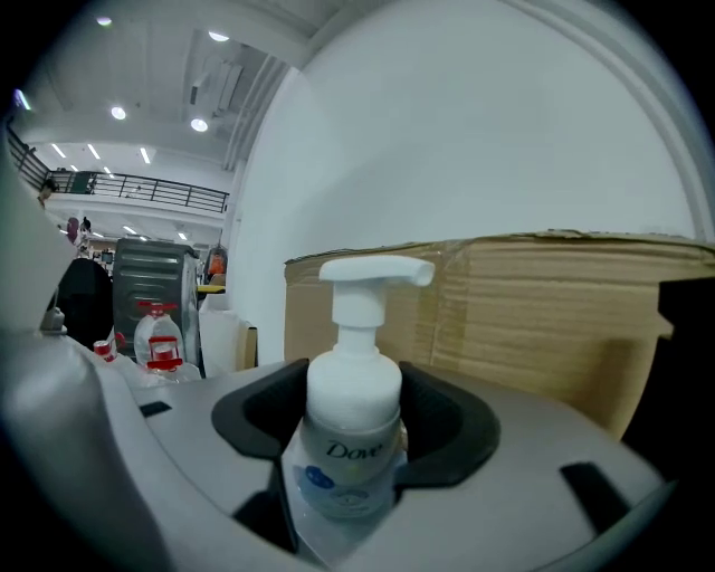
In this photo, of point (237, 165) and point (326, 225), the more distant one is point (237, 165).
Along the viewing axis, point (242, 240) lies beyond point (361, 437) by 38.0 inches.
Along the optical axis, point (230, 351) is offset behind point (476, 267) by 23.0 inches.
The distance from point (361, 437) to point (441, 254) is 5.2 inches.
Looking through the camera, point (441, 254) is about 4.9 inches away.
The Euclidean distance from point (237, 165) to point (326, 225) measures 261.1 inches.
